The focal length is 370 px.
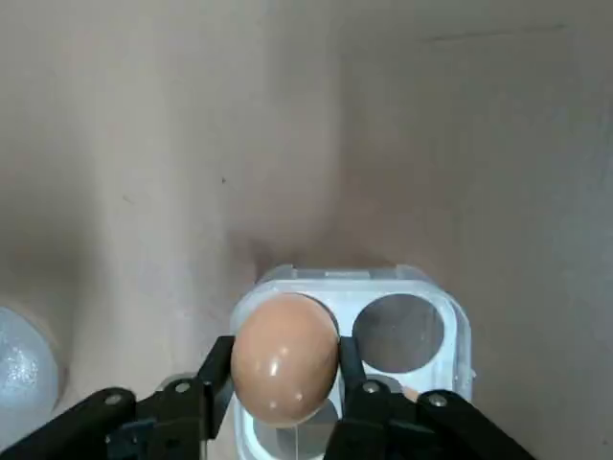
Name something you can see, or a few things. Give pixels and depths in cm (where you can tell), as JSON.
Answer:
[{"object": "brown egg", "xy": [284, 359], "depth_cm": 12.8}, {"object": "clear egg holder", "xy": [408, 287]}]

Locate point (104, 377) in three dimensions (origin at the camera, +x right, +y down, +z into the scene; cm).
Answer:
(-11.6, 8.1, 20.9)

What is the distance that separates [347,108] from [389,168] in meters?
0.04

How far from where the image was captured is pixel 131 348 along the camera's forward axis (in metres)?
0.20

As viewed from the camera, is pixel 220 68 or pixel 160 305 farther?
pixel 160 305

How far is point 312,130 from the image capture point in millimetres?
179

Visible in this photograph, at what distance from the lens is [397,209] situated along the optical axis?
7.25 inches

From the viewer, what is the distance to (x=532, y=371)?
19.7 cm

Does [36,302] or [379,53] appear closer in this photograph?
[379,53]

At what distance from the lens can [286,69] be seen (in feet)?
0.57

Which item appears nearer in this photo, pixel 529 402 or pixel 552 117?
pixel 552 117

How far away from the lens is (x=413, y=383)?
0.17 m

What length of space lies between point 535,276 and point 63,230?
0.25 metres

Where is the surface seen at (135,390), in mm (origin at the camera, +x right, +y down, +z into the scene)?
(-98, 89, 210)

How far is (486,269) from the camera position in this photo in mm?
188

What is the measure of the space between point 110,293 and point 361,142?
0.15m

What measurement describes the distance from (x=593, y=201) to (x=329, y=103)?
13.7 cm

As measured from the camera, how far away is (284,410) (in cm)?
12.6
